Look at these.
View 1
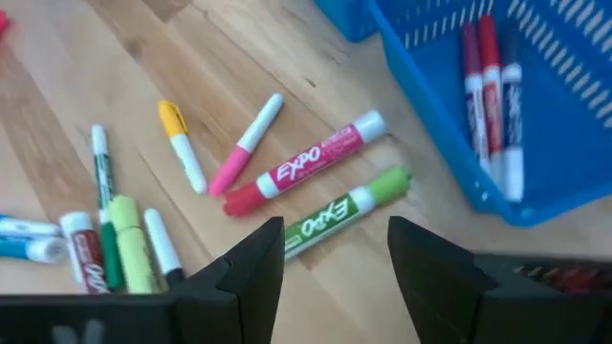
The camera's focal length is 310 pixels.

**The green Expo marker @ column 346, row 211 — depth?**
0.189 meters

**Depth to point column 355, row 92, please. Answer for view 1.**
0.231 meters

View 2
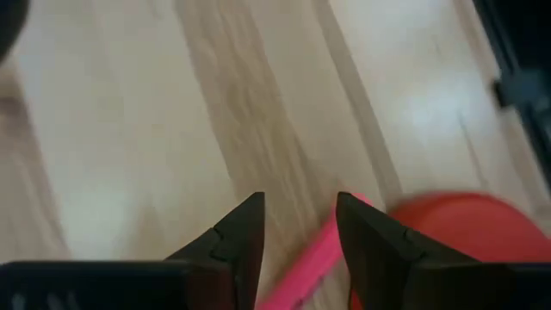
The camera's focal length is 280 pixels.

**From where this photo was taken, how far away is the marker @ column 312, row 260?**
0.159 meters

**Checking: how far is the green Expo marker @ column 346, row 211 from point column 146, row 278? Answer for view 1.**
0.139 meters

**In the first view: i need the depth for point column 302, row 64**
0.248 meters

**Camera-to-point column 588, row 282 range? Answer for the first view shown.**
0.133 meters

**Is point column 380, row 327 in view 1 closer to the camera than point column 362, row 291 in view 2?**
No

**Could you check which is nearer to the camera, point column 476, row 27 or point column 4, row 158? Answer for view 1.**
Point column 476, row 27

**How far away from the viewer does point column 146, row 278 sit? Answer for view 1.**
0.204 meters

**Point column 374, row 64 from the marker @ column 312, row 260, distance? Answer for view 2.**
0.141 meters

